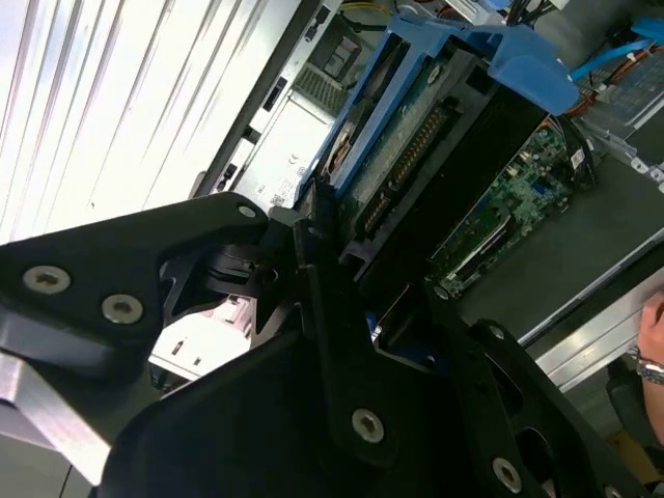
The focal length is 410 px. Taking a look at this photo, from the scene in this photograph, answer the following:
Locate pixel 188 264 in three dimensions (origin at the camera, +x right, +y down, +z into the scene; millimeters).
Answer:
(-35, 4, 100)

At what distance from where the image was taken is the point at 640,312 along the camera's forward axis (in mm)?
590

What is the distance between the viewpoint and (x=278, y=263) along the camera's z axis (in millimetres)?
118

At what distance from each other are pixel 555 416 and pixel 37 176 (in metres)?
0.623

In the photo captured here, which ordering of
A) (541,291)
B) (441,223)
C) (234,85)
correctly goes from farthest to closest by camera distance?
(234,85)
(541,291)
(441,223)

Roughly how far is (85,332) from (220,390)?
23 millimetres

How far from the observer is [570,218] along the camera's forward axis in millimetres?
457

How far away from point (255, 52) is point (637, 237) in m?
0.409

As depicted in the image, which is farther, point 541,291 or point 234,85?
point 234,85

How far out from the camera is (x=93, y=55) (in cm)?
44.5

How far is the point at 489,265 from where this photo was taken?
53.7cm

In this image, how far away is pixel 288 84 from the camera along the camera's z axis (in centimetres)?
29.2

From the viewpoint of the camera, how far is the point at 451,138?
11.0 centimetres

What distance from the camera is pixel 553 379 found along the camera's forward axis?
0.671 meters

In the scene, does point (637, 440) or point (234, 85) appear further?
point (637, 440)

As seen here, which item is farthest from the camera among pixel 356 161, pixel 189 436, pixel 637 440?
pixel 637 440

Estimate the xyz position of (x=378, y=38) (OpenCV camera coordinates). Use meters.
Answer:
(0.048, -0.209, 0.414)

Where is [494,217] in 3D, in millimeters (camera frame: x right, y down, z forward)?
(178, -31, 446)

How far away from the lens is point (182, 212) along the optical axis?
0.099 meters

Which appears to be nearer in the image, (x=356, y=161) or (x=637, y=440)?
(x=356, y=161)

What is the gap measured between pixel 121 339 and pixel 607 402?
239.9 cm

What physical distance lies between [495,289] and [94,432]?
19.69 inches

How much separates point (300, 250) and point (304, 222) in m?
0.016
